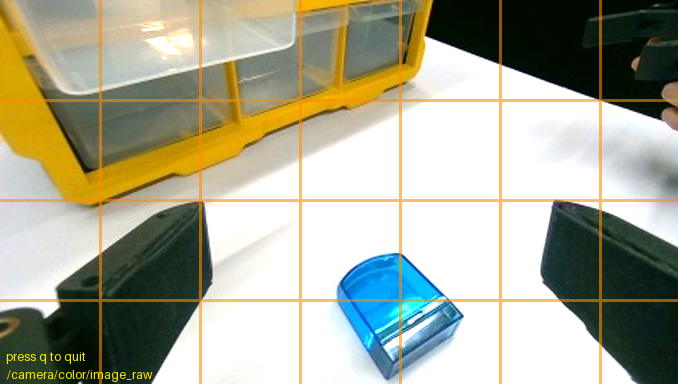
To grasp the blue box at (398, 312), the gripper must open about 51 millimeters.
